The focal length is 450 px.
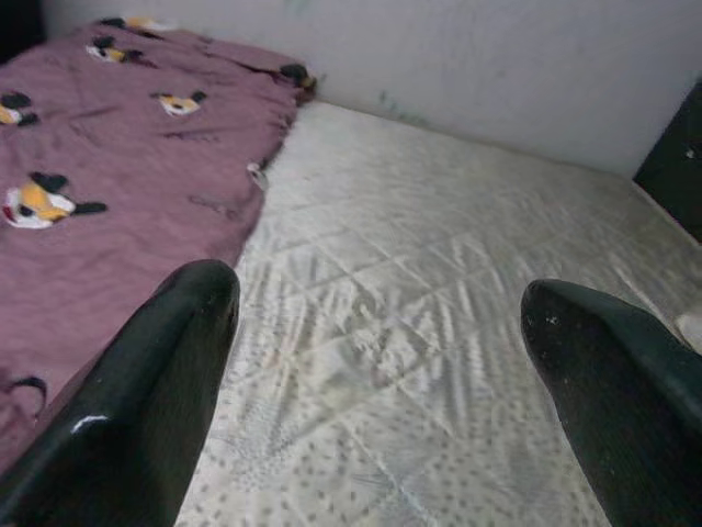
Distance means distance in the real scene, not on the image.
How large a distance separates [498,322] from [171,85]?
90.4 centimetres

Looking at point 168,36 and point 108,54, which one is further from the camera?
point 168,36

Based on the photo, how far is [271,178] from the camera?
0.90 m

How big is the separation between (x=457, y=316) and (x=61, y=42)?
115.3 cm

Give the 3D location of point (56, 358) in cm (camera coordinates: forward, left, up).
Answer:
(45.3, 29.9, -9.8)

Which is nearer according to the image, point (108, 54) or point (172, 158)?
point (172, 158)

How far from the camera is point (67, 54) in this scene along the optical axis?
1.06 meters

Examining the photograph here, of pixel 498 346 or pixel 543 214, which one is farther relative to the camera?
pixel 543 214

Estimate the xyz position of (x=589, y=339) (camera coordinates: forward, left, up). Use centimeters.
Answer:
(7.7, -4.1, -1.3)

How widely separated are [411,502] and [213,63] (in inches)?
44.72

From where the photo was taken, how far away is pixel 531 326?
3.88 inches

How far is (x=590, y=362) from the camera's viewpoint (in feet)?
0.25

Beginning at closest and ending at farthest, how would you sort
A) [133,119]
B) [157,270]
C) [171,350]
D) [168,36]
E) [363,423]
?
[171,350], [363,423], [157,270], [133,119], [168,36]

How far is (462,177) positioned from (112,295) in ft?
2.82

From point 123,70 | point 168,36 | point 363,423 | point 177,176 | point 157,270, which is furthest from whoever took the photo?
point 168,36

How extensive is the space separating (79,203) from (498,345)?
25.97 inches

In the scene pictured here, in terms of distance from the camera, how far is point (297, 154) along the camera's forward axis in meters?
1.01

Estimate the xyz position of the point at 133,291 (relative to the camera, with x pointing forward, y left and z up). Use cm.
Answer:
(54.7, 26.7, -3.6)

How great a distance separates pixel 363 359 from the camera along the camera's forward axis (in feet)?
1.91

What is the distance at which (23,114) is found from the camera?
83.2 centimetres

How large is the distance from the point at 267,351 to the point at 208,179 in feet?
1.23

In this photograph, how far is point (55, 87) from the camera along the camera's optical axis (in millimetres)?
929

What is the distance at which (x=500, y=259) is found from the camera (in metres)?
0.86
